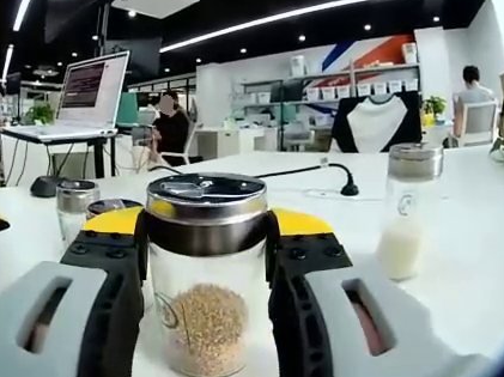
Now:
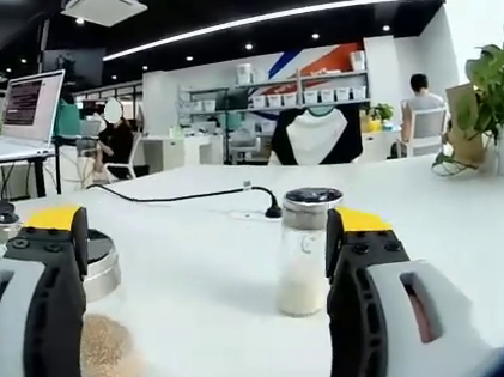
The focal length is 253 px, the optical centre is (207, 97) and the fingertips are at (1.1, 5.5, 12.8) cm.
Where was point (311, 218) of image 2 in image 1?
[418, 164]
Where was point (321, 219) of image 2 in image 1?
[427, 166]
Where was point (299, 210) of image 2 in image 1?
[406, 156]
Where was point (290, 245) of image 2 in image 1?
[393, 203]
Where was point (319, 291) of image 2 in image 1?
[416, 255]
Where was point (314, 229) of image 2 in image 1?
[419, 176]
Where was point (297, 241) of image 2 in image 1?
[396, 201]
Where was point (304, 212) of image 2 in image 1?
[411, 159]
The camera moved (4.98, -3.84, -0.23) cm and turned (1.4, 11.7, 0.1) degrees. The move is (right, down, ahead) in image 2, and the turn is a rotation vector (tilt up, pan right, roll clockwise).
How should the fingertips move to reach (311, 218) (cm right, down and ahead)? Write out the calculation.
In image 1: (418, 164)
Lens distortion: significant, but it mostly cancels in the depth
Corrected for the turn = (418, 164) rotated by (-1.4, -11.7, -0.1) degrees = (343, 161)
Shift in y = 161 - 218 = -57 px
Pixels from centre = 161 - 97 = 64 px
Depth = (focal length * move down - pixels from centre * move ahead) / shift = (253 * (-3.84) - 64 * (-0.23)) / (-57) = (-971.52 - (-14.72)) / (-57) = -956.8 / (-57) = 16.8 cm
Right of the camera: about 8.1 cm
Down from the camera: about 9.4 cm
From the fingertips = (right, down, depth) - fingertips = (8.1, 9.4, 16.8) - (1.1, 5.5, 12.8) = (7.0, 3.9, 4.0) cm
If I closed now, would that point be between the fingertips? no
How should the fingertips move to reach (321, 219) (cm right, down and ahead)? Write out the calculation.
In image 1: (427, 166)
Lens distortion: significant, but it mostly cancels in the depth
Corrected for the turn = (427, 166) rotated by (-1.4, -11.7, -0.1) degrees = (350, 163)
Shift in y = 163 - 219 = -56 px
Pixels from centre = 163 - 97 = 66 px
Depth = (focal length * move down - pixels from centre * move ahead) / shift = (253 * (-3.84) - 66 * (-0.23)) / (-56) = (-971.52 - (-15.18)) / (-56) = -956.34 / (-56) = 17.1 cm
Right of the camera: about 9.2 cm
Down from the camera: about 9.8 cm
From the fingertips = (right, down, depth) - fingertips = (9.2, 9.8, 17.1) - (1.1, 5.5, 12.8) = (8.1, 4.3, 4.3) cm
If I closed now, would that point be between the fingertips? no
